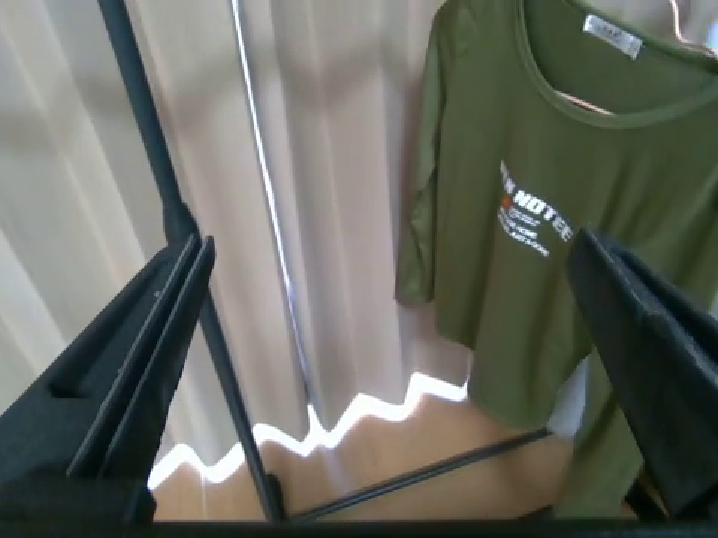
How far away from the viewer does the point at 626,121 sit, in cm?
The point at 626,121 sits about 41.1 centimetres away.
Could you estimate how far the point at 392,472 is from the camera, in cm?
It's about 103.5 centimetres away.
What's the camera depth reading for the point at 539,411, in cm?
64.9 centimetres or so.
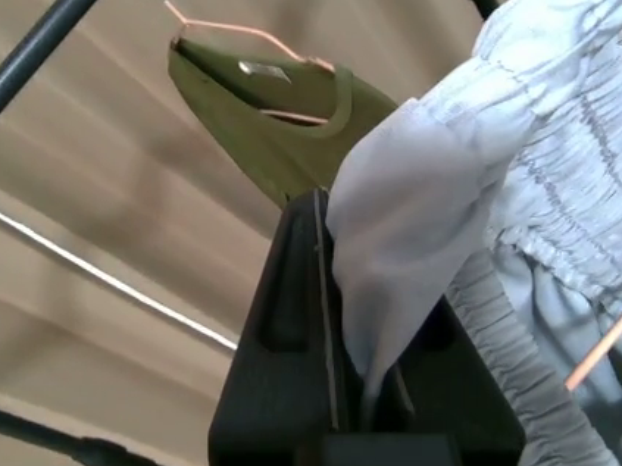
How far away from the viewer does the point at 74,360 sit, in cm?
The point at 74,360 sits about 69.0 centimetres away.
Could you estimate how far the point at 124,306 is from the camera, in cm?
It's about 71.6 centimetres away.
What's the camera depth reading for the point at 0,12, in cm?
52.0 centimetres or so.
